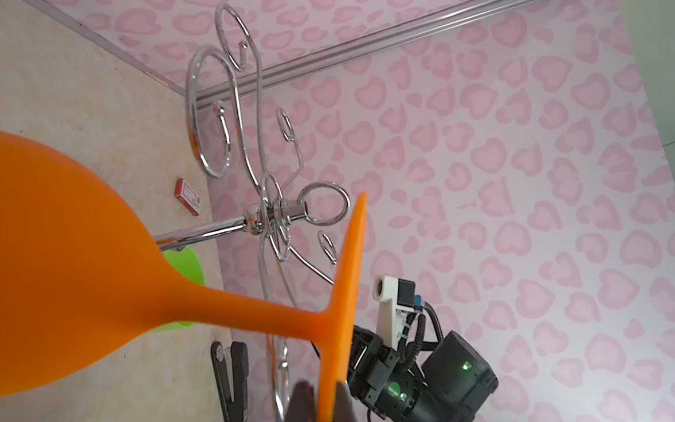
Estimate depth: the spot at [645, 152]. 79.1 centimeters.
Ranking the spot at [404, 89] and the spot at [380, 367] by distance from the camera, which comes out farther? The spot at [404, 89].
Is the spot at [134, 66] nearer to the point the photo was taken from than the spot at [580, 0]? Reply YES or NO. YES.
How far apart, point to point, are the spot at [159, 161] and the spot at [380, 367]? 51.1 centimeters.
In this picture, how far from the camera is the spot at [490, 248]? 82.8 centimeters.
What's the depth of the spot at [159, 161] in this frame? 68.6 centimeters.
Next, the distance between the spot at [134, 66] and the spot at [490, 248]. 77.6 centimeters.
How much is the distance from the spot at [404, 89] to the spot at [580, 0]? 39.2 centimeters.
